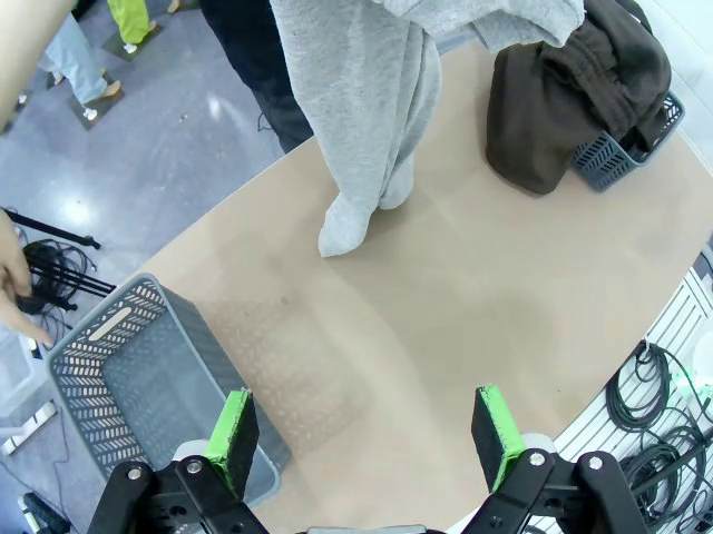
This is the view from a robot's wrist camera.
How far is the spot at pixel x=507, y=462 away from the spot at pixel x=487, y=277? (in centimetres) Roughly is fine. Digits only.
49
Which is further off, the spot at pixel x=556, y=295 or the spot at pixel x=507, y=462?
spot at pixel x=556, y=295
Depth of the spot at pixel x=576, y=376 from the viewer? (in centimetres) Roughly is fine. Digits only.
52
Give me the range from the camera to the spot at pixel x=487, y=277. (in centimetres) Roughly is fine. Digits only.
56
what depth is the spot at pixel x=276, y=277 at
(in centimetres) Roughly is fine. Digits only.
57
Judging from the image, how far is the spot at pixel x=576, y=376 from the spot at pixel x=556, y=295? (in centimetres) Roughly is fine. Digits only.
13
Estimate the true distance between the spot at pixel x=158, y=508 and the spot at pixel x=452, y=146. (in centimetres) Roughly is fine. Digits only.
62
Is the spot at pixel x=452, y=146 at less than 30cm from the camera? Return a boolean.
false
